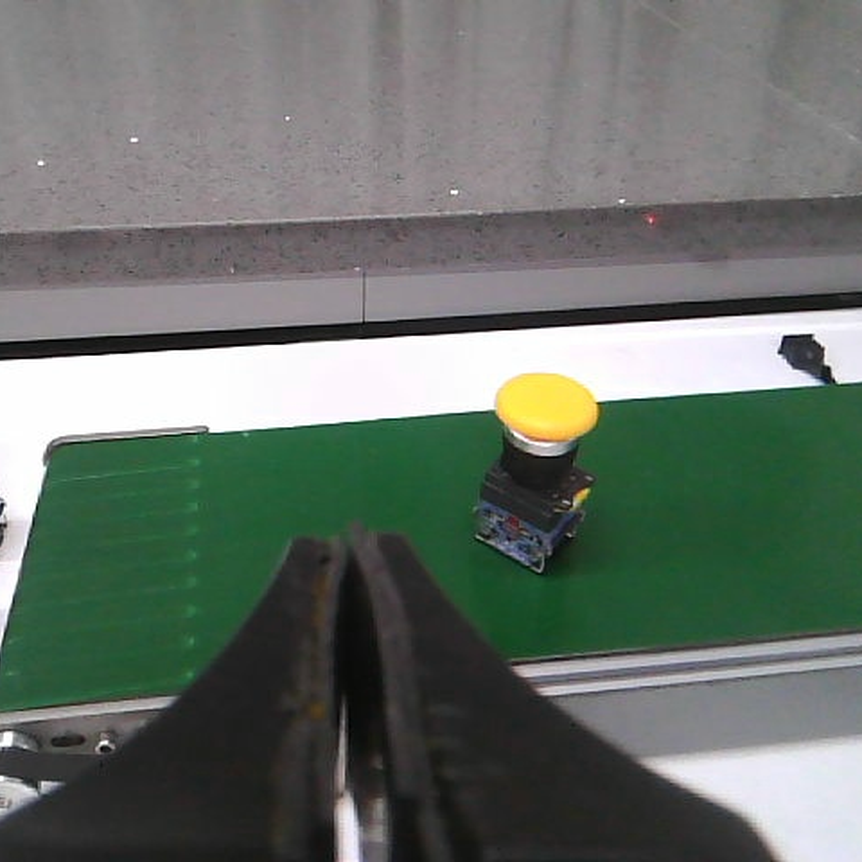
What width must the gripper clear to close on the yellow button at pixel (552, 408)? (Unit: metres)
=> 0.037 meters.
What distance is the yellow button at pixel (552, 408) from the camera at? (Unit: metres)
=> 0.332 meters.
